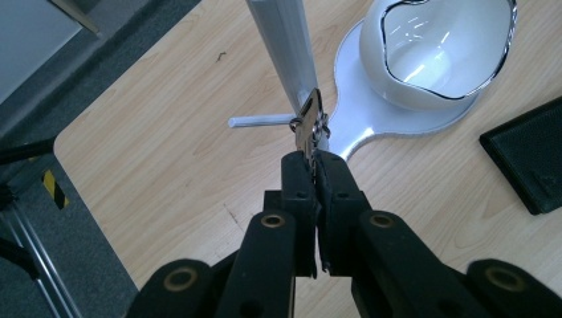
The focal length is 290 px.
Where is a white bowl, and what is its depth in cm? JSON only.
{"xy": [436, 43], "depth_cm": 32.7}
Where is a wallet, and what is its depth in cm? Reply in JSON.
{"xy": [521, 143], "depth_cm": 29.0}
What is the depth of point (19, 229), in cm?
115.7
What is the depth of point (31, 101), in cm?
124.8
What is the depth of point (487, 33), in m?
0.282
